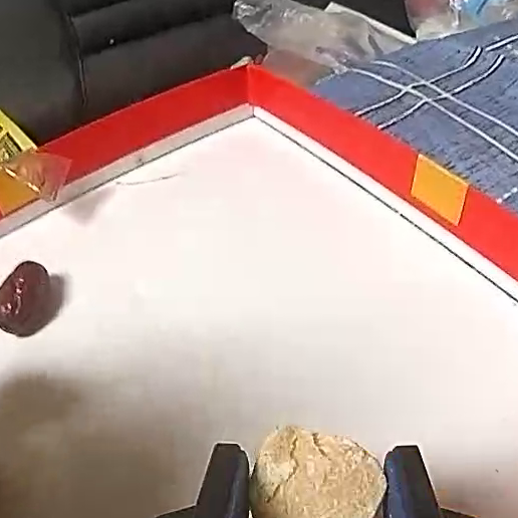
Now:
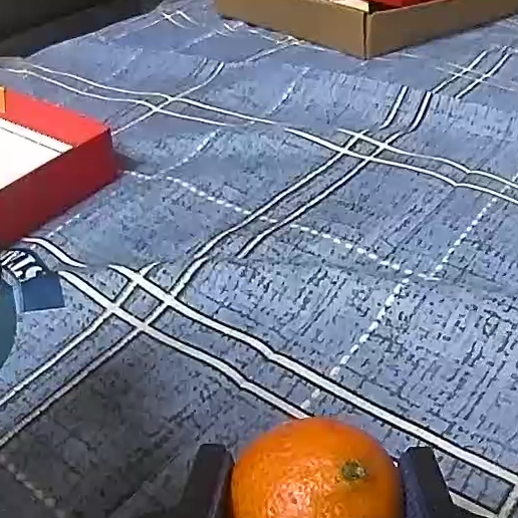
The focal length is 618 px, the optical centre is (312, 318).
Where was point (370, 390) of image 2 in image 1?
out of view
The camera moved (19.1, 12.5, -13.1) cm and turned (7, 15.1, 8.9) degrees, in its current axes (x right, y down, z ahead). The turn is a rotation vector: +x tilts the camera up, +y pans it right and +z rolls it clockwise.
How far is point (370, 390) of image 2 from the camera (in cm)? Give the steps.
Same point in image 1: out of view, so can't triangulate
Estimated depth ≈ 19.4 cm
